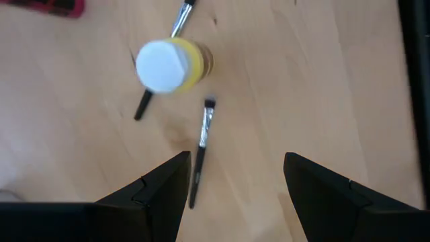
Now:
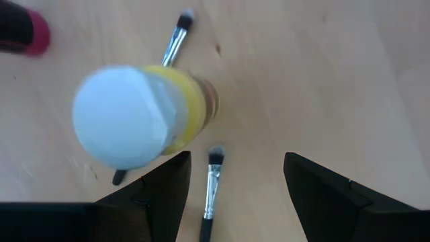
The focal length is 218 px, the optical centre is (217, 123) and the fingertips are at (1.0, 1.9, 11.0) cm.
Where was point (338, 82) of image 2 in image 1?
[302, 53]
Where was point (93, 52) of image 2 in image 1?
[120, 19]
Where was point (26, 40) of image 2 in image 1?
[69, 7]
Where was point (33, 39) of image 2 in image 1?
[74, 6]
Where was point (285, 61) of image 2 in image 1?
[265, 34]
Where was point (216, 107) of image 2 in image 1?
[211, 65]
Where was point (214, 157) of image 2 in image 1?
[208, 102]
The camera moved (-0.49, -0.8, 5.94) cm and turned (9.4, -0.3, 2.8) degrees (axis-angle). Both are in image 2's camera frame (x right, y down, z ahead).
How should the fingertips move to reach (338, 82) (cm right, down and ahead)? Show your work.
In image 1: (302, 53)
Lens distortion: small
Without the rotation = (302, 53) rotated by (-9.4, 0.3, -2.8) degrees = (297, 87)
Parallax in x = 297 - 338 = -41 px
Pixels from centre = 297 - 217 = 80 px
Depth = (focal length · move right - pixels from centre · move ahead) / parallax = (218 · (-0.49) - 80 · 5.94) / (-41) = (-106.82 - 475.2) / (-41) = -582.02 / (-41) = 14.2 cm
Right of the camera = (x - centre x) · depth / focal length = (338 - 217) · 14.2 / 218 = 7.9 cm
Down from the camera = (y - centre y) · depth / focal length = (82 - 123) · 14.2 / 218 = -2.7 cm
From the fingertips = (right, down, depth) - fingertips = (7.9, -2.7, 14.2) - (1.0, 1.9, 11.0) = (6.9, -4.6, 3.2) cm
Between the fingers? no
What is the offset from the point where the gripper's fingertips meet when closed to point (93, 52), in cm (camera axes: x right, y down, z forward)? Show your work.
In image 1: (120, 19)
Lens distortion: small
Without the rotation = (120, 19) rotated by (-9.4, 0.3, -2.8) degrees = (123, 65)
Parallax in x = 123 - 93 = 30 px
Pixels from centre = 123 - 217 = -94 px
Depth = (focal length · move right - pixels from centre · move ahead) / parallax = (218 · (-0.49) - (-94) · 5.94) / 30 = (-106.82 - (-558.36)) / 30 = 451.54 / 30 = 15.1 cm
Right of the camera = (x - centre x) · depth / focal length = (93 - 217) · 15.1 / 218 = -8.6 cm
Down from the camera = (y - centre y) · depth / focal length = (52 - 123) · 15.1 / 218 = -4.9 cm
From the fingertips = (right, down, depth) - fingertips = (-8.6, -4.9, 15.1) - (1.0, 1.9, 11.0) = (-9.6, -6.8, 4.1) cm
Between the fingers? no
